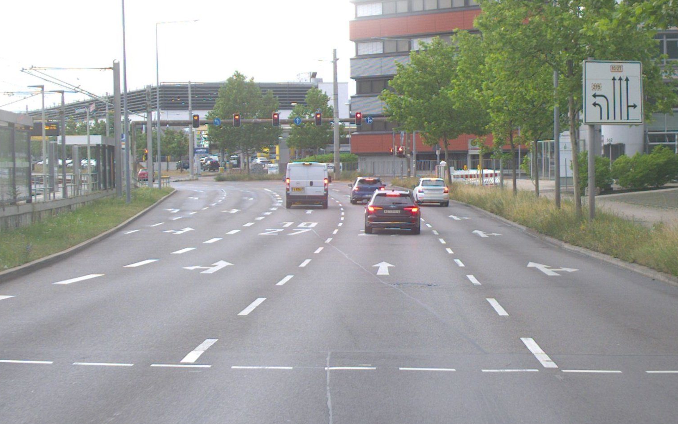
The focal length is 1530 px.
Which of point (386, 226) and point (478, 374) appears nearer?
point (478, 374)

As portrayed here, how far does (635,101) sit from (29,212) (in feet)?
57.7

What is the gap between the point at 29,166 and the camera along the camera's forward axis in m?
45.3

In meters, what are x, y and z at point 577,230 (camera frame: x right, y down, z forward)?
(6.91, 0.53, 44.44)

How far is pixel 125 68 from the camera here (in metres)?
77.8

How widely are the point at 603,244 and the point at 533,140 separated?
40141 millimetres

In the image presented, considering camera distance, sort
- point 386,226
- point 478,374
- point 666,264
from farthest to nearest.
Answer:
1. point 386,226
2. point 666,264
3. point 478,374

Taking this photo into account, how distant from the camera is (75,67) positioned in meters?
78.3

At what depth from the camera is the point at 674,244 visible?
30473 mm

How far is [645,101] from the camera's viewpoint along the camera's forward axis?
140 ft

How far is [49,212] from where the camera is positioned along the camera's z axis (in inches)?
1920

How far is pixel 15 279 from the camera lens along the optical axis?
2436cm

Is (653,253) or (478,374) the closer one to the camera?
(478,374)

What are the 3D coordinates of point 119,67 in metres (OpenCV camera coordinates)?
(-11.13, -7.32, 78.09)

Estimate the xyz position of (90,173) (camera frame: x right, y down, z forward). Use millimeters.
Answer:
(-10423, -1589, 64501)

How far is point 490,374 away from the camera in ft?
44.4

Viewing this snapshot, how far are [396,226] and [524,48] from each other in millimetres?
7718

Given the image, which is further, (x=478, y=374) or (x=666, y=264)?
(x=666, y=264)

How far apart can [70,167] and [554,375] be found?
148ft

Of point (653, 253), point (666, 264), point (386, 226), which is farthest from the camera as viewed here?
point (386, 226)

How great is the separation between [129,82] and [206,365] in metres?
65.5

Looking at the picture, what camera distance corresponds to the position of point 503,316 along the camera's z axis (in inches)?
747

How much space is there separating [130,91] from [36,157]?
30.8 metres
